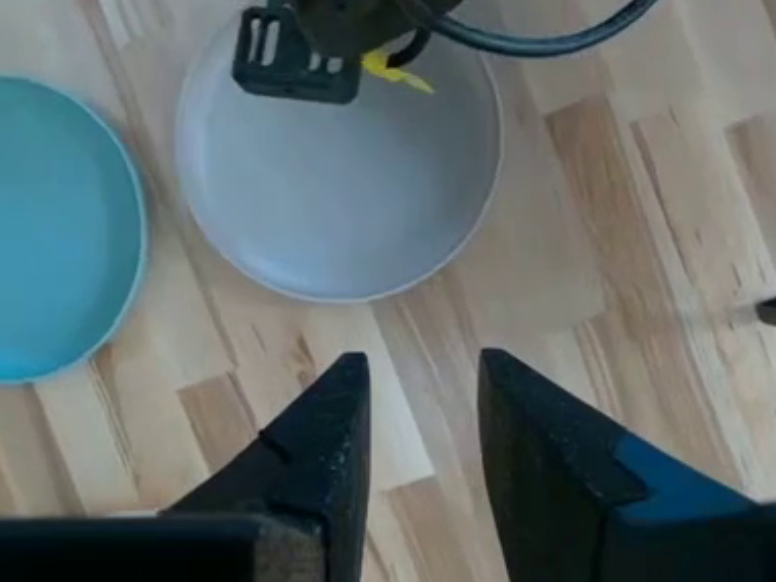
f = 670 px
Input: The teal plate located at [5, 211] — how far ahead of the fingertips along the approach axis, in inches? Roughly is fine.
Output: Roughly 12 inches.
Input: is it lined up with the grey plate located at [335, 192] within 1 inch or not
Write 1 for yes and 0 for no.
Output: 0
Input: The teal plate located at [5, 211] right of the gripper? Write 1 for yes and 0 for no.
Output: 0
Input: Work out how far the grey plate located at [335, 192] is from the camera's viewpoint. (in inches) Roughly is fine.
Output: Roughly 16 inches.
